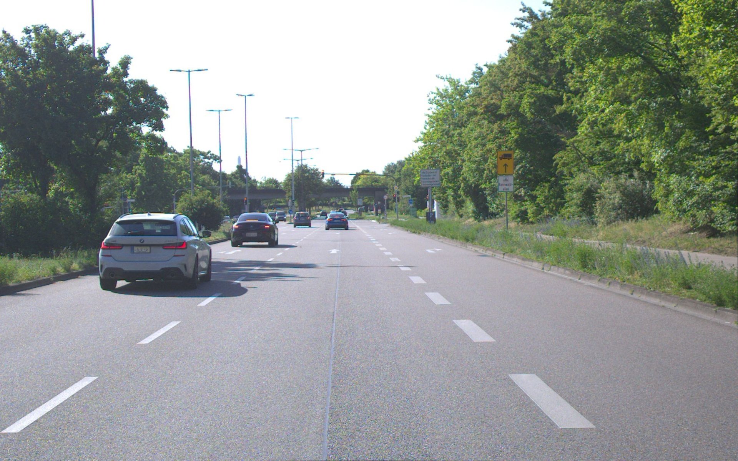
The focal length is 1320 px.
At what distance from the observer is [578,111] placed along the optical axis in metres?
57.4

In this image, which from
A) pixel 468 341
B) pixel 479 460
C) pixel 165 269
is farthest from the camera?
pixel 165 269

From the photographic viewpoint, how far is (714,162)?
109 feet

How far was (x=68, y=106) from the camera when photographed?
37.6 metres

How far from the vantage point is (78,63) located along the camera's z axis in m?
37.7

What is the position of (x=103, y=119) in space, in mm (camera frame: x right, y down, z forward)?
(-7411, -2971, 37132)

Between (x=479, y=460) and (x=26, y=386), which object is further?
(x=26, y=386)

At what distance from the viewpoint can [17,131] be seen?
127 feet

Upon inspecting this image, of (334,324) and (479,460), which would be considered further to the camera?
(334,324)

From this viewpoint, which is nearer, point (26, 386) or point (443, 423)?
point (443, 423)

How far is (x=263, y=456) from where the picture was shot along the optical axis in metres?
8.15

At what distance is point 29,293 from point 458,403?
50.5ft

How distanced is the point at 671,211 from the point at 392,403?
31811 mm

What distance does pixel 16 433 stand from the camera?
359 inches

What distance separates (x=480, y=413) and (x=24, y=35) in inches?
1183

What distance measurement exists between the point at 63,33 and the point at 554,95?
3172cm

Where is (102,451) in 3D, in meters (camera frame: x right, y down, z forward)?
(-1.69, 1.43, 8.40)

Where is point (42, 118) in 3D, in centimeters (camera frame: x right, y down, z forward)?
(-890, -292, 3613)

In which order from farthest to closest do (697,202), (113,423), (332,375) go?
(697,202)
(332,375)
(113,423)

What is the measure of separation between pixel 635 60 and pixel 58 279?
19591 millimetres

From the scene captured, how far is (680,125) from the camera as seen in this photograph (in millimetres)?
42432

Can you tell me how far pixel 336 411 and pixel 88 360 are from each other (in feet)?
14.0

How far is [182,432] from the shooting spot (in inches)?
357
